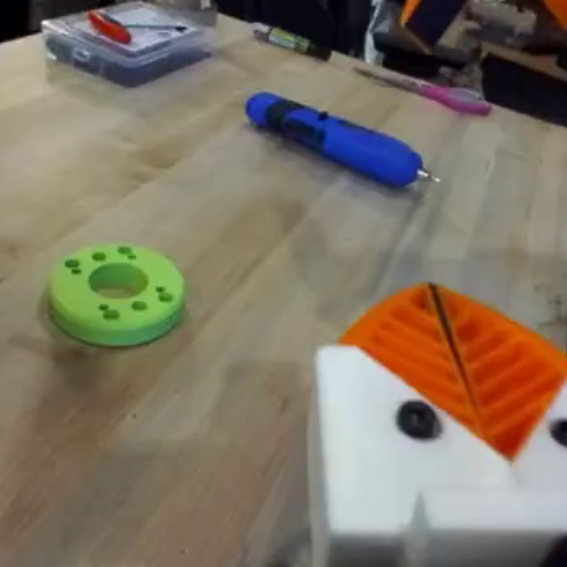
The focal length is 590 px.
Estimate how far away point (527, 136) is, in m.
0.83
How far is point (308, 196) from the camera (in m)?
0.57
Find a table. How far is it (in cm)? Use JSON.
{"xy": [211, 227], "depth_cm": 49.8}
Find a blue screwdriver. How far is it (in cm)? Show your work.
Position in the image: (331, 138)
Opposite edges: (330, 159), (346, 120)
Apparent size = √((346 − 330)² + (159 − 120)²) = 42 px
Physical size ≈ 4.4 cm
Depth = focal length × physical size / apparent size = 590 × 4.4 / 42 = 61.8 cm
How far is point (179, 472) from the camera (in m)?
0.31
